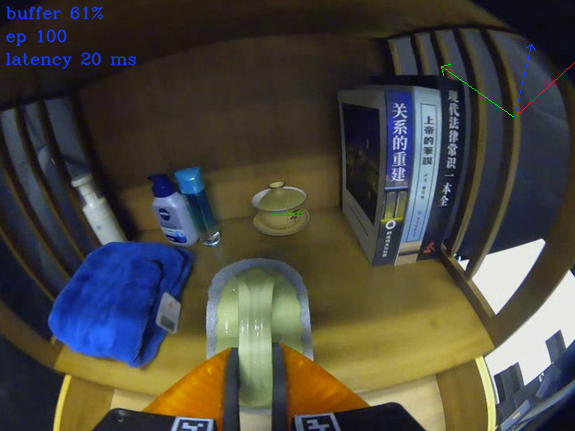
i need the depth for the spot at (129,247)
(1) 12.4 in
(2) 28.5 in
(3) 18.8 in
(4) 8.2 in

(1)

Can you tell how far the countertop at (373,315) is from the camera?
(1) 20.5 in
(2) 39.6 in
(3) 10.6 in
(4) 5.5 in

(3)

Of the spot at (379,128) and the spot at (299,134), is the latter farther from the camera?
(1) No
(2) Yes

(2)

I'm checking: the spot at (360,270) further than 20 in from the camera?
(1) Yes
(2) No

(2)

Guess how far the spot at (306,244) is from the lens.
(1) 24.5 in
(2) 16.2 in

(2)

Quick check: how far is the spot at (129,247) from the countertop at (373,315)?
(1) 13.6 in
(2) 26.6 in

(1)

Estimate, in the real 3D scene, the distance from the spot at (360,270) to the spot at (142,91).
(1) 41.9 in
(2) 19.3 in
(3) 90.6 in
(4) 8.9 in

(2)

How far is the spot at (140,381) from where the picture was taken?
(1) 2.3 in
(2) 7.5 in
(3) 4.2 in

(2)

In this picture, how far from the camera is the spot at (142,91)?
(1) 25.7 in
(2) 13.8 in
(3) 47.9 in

(2)

